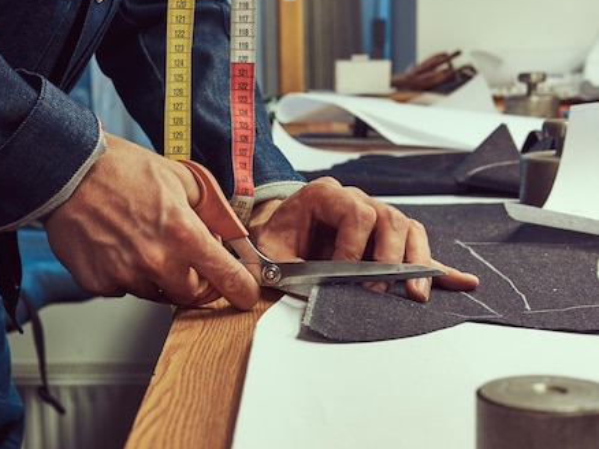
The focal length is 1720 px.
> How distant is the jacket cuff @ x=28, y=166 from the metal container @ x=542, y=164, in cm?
Approx. 48.2 centimetres.
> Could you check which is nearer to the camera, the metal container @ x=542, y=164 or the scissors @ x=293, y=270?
The scissors.
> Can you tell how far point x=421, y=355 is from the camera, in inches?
Approx. 43.3 inches.
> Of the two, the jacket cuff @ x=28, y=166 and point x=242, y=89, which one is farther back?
Point x=242, y=89.
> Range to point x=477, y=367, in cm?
Approx. 108.1 centimetres.
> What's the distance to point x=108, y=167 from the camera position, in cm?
Approx. 121.6 centimetres.
